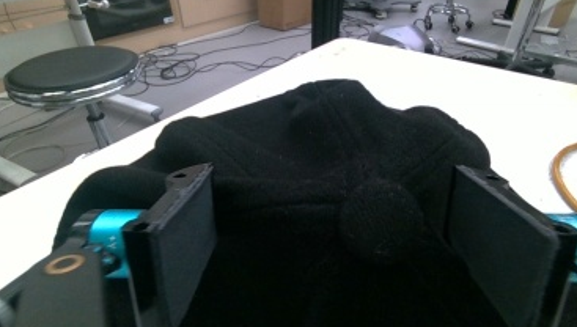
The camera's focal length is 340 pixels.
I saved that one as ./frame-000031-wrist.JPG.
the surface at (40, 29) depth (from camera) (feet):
4.7
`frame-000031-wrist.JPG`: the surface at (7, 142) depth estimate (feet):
5.0
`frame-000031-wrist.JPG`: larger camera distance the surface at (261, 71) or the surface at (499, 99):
surface at (261, 71)
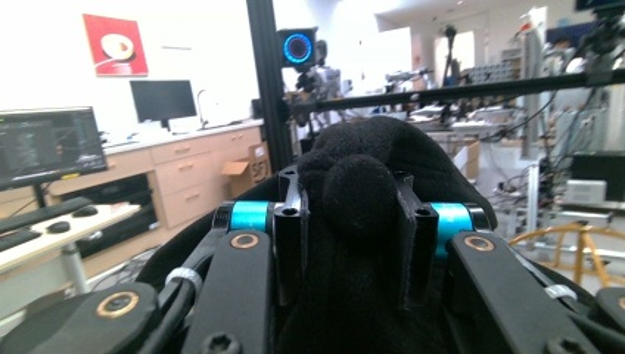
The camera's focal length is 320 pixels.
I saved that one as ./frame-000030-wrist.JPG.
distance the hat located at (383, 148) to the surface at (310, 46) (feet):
3.5
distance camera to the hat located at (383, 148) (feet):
0.4
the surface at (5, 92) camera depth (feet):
7.1
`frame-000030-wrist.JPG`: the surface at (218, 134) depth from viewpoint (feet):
10.3
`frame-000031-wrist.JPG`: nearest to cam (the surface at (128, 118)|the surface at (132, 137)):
surface at (132, 137)
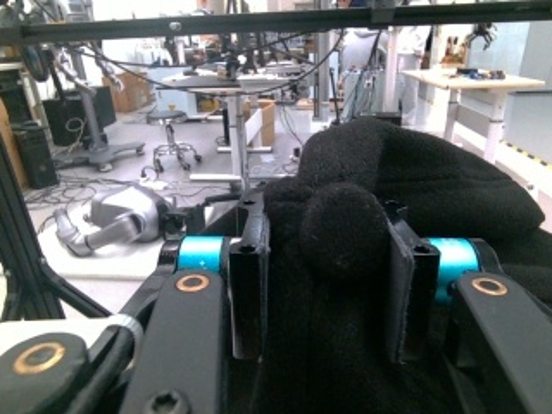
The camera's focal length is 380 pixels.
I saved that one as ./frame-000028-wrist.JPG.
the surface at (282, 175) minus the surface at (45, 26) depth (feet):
6.2
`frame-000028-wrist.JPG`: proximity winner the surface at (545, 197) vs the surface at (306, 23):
surface at (306, 23)
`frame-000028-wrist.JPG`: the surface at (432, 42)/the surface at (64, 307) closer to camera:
surface at (64, 307)
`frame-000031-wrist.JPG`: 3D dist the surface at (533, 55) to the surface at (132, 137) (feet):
8.3
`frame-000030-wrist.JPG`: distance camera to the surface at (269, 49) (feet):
4.1
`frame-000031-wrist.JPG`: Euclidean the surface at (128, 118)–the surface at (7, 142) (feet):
1.6
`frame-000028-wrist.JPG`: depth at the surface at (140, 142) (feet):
11.8
